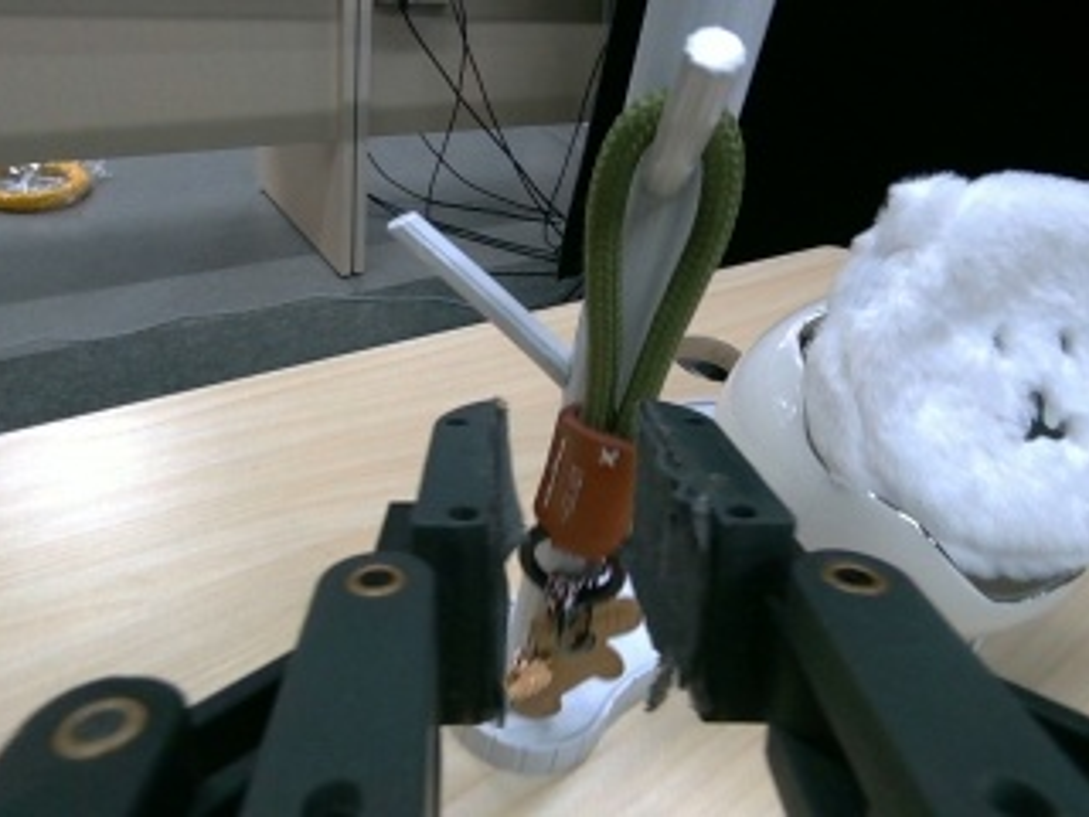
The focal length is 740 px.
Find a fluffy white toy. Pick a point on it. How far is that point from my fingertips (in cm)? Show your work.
Where the fingertips would meet: pixel (572, 457), depth ≈ 11.4 cm
Fluffy white toy: pixel (1009, 352), depth ≈ 24.1 cm
Ahead = object depth - fingertip depth = 24.1 - 11.4 = 12.7 cm
Right of the fingertips ≈ 15.4 cm
Down from the fingertips ≈ -2.6 cm
Straight-line distance = √(ahead² + right² + down²) = √(12.7² + 15.4² + (-2.6)²) = 20.1 cm
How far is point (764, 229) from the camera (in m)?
1.267
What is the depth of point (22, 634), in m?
0.247
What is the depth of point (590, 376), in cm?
14.3
